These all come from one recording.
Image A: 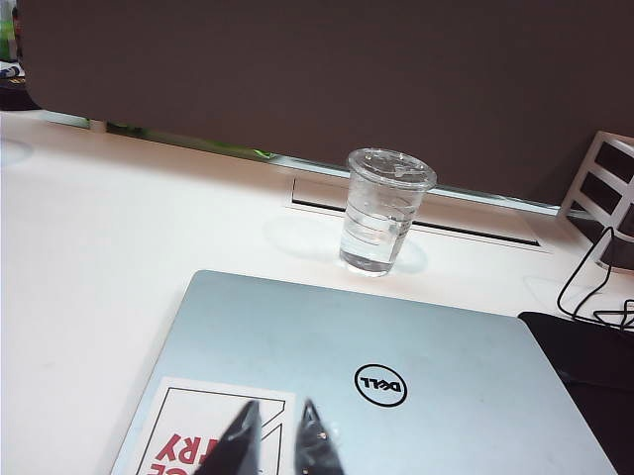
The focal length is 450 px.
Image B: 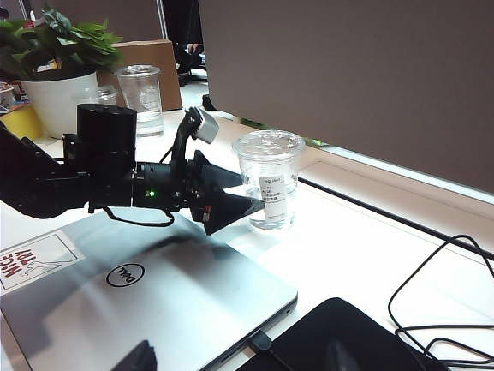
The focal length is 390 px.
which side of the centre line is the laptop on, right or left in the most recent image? left
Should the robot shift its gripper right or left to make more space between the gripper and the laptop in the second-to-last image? left
